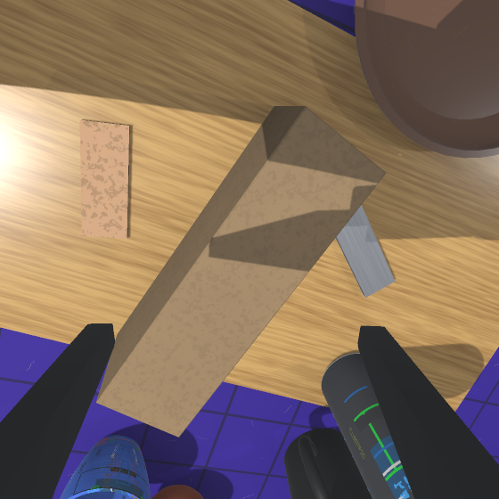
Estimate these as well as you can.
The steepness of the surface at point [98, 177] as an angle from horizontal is 0 degrees.
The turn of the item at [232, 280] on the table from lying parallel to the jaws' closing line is 55 degrees.
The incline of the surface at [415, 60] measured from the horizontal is 0 degrees.
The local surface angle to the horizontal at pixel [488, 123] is 21 degrees.
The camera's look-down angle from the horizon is 68 degrees.
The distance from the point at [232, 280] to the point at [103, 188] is 106 millimetres.
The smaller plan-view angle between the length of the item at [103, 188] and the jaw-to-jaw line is 84 degrees.
